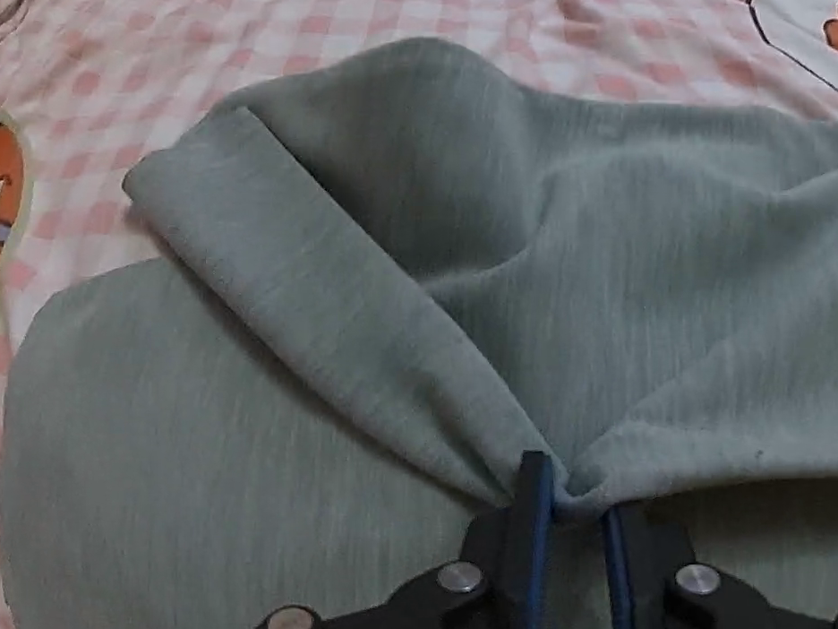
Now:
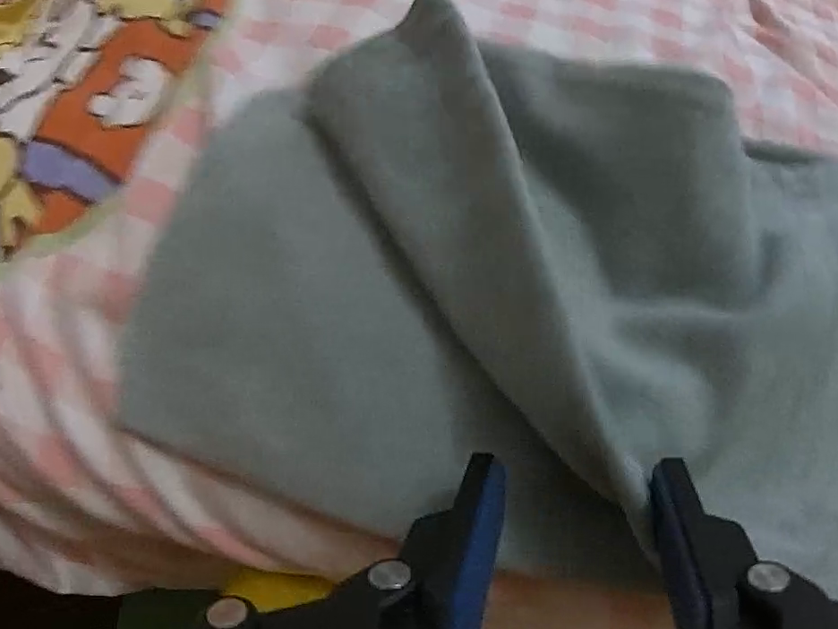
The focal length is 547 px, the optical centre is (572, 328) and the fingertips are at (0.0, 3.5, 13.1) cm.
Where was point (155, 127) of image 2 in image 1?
out of view
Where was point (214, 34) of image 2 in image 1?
[6, 248]
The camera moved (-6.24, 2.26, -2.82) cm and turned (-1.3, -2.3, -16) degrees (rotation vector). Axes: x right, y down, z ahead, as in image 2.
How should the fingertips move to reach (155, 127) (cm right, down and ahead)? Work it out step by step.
In image 1: out of view, so can't triangulate
Depth by eye ≈ 14.7 cm
Right of the camera ≈ -15.3 cm
Down from the camera ≈ -7.3 cm
From the fingertips = (right, down, depth) - fingertips = (-15.3, -7.3, 14.7) - (0.0, 3.5, 13.1) = (-15.3, -10.8, 1.6) cm
Between the fingers? no
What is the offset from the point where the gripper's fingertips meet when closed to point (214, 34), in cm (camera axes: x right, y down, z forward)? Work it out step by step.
In image 1: (6, 248)
Lens distortion: too large to triangulate
Depth by eye ≈ 16.4 cm
Right of the camera ≈ -14.6 cm
Down from the camera ≈ -12.0 cm
From the fingertips = (right, down, depth) - fingertips = (-14.6, -12.0, 16.4) - (0.0, 3.5, 13.1) = (-14.6, -15.5, 3.3) cm
Between the fingers? no
